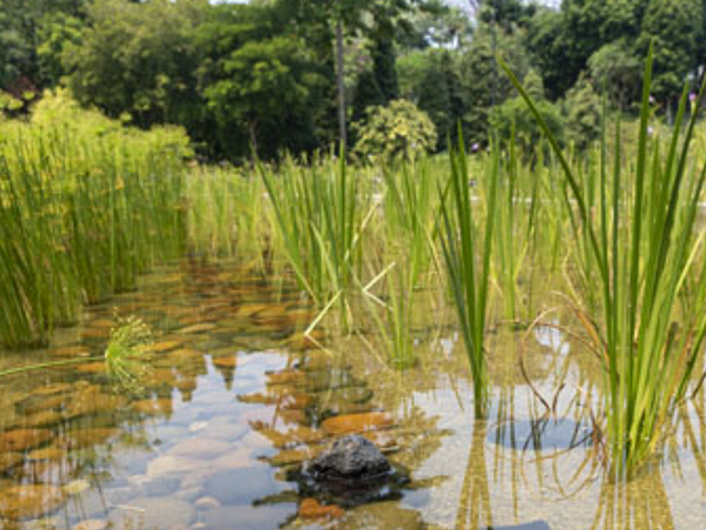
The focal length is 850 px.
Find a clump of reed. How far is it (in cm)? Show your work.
Position in the image: (469, 263)
Opposite edges: (461, 135), (478, 417)
Span in pixels = sqrt((478 - 461)^2 + (417 - 135)^2) = 283 px
Real span ≈ 76.3 cm
Distance from the camera = focal length * real span / span in pixels = 850 * 76.3 / 283 = 229.2 cm
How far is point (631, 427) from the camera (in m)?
1.968
